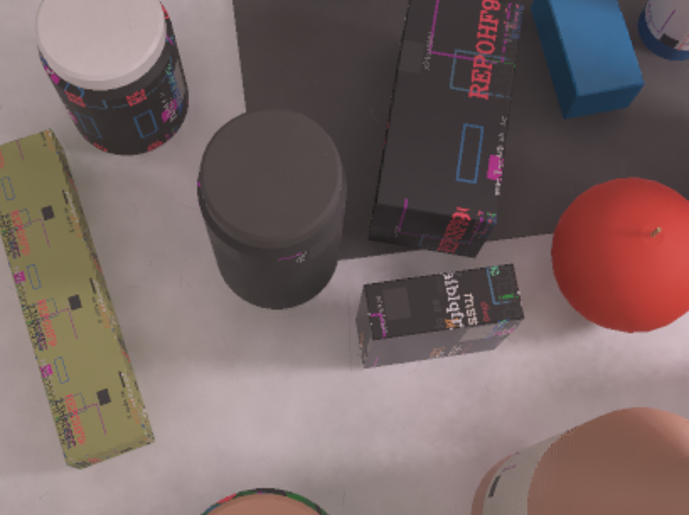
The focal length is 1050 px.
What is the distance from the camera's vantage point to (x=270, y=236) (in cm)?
46.4

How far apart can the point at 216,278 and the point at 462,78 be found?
0.18 metres

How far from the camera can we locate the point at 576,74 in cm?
60.0

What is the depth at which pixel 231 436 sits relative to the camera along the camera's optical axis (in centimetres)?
57.8

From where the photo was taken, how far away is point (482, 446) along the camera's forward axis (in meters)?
0.58

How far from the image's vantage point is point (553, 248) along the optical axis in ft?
1.87

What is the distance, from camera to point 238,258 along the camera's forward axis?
49.6cm

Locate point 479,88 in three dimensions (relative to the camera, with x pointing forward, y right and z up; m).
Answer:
(0.560, 0.073, 0.091)

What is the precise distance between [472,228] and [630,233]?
80 millimetres

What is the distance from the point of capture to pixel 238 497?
0.44m

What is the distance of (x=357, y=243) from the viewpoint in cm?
60.6

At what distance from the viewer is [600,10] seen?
2.006 feet

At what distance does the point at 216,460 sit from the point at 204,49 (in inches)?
9.73

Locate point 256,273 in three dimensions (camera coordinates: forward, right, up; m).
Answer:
(0.513, -0.043, -0.008)

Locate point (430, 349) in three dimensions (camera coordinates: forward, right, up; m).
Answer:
(0.558, 0.046, -0.048)
